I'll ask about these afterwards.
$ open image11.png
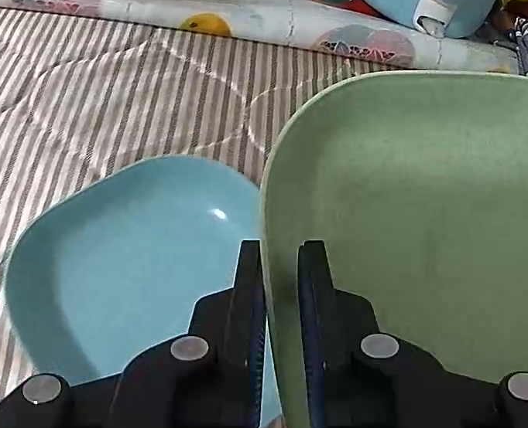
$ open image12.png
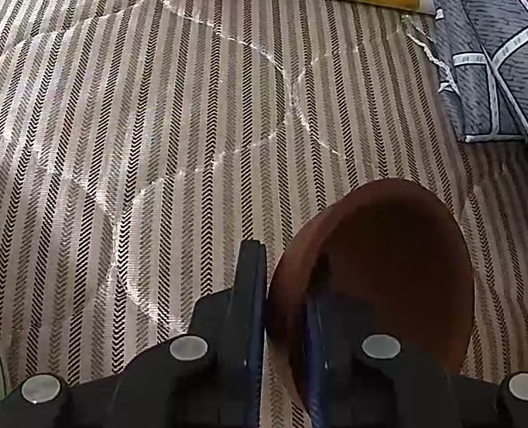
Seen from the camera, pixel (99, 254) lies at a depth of 174 mm.
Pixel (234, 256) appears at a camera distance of 185 mm.
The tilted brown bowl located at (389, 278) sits 138 mm from the camera.
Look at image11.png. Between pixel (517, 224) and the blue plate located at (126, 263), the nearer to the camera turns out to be pixel (517, 224).
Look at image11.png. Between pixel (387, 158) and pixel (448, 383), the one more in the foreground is pixel (448, 383).
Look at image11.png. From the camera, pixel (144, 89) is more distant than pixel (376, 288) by 159 mm.
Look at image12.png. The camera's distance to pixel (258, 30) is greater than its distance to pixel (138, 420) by 168 mm.
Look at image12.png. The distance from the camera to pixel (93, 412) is 72 mm.
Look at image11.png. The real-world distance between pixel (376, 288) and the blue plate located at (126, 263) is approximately 142 mm.
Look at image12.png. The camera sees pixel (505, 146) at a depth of 237 mm.
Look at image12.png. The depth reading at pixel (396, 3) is 248 mm.
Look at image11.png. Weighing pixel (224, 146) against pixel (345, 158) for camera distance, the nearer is pixel (345, 158).
